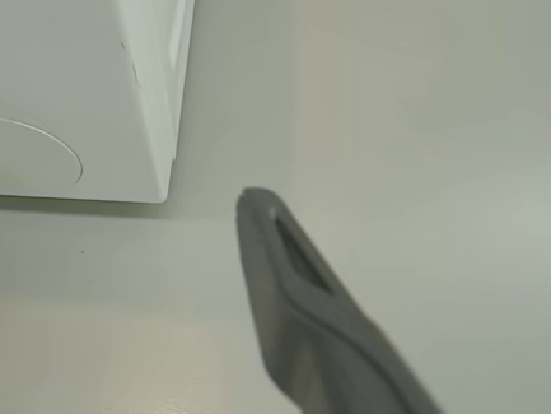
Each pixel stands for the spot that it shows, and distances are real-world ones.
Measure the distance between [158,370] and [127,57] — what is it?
222 millimetres

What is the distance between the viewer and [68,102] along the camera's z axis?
1.127 ft

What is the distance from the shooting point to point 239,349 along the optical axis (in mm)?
442

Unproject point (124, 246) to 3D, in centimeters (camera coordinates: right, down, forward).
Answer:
(-11.2, 3.1, 46.9)

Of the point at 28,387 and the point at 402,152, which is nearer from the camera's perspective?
the point at 28,387

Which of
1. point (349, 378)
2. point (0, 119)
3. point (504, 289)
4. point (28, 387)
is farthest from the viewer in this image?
point (504, 289)

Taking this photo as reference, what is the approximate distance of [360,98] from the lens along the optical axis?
548 mm

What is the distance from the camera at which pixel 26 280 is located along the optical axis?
0.453 metres

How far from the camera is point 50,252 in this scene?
463mm

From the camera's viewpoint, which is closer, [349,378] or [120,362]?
[349,378]

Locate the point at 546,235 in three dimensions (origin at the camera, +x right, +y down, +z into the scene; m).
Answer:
(0.185, 0.017, 0.498)

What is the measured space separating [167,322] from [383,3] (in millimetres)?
356

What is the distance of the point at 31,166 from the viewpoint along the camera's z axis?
0.409 m

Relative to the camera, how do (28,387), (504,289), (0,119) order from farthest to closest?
(504,289) > (28,387) > (0,119)

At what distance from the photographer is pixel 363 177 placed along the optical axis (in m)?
0.510

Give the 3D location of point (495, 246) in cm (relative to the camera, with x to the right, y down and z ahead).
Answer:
(14.9, 2.5, 49.1)

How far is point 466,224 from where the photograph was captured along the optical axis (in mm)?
497

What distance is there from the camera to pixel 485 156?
527mm

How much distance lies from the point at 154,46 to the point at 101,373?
22.6 cm

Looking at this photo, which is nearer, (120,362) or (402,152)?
(120,362)

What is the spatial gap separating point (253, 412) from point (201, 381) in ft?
0.123

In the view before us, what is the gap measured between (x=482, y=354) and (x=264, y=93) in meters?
0.250

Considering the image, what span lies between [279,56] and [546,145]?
0.217 metres
